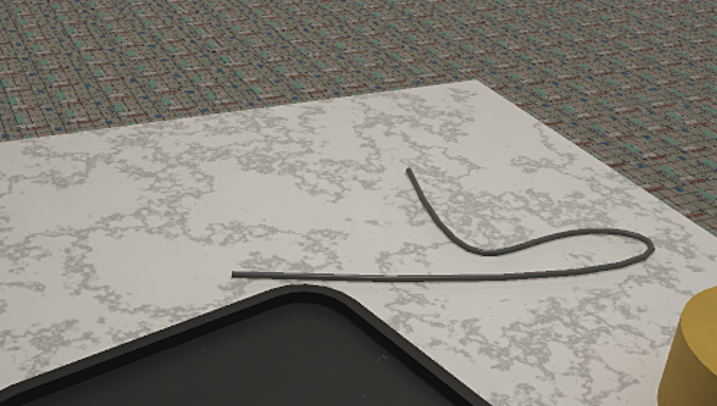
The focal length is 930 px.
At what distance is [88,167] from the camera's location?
66.1cm

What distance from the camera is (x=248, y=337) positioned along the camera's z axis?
49.8 cm

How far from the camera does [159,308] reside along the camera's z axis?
20.44 inches

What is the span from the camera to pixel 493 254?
0.595 m

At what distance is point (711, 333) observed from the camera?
0.459 meters

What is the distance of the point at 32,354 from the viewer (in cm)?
47.5

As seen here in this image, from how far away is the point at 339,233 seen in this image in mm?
607
